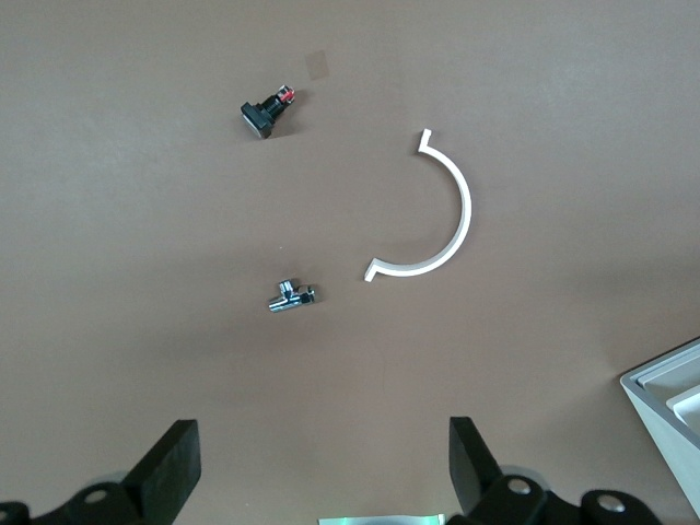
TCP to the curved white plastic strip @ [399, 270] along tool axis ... 37 centimetres
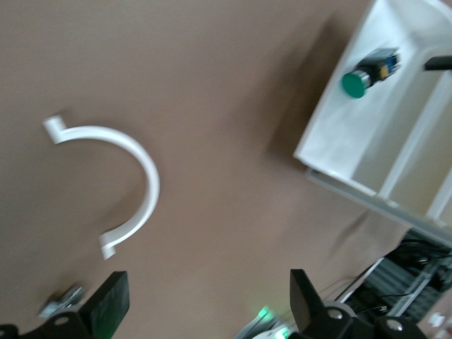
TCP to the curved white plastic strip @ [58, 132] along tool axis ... 15 centimetres
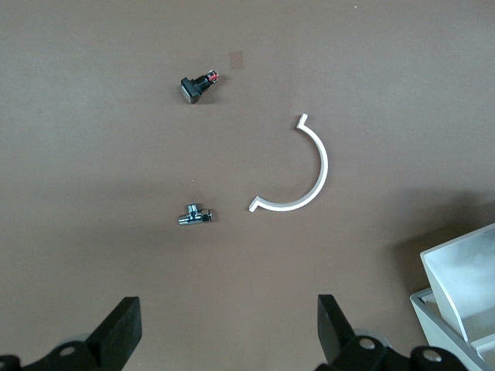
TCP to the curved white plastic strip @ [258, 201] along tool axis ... 38 centimetres
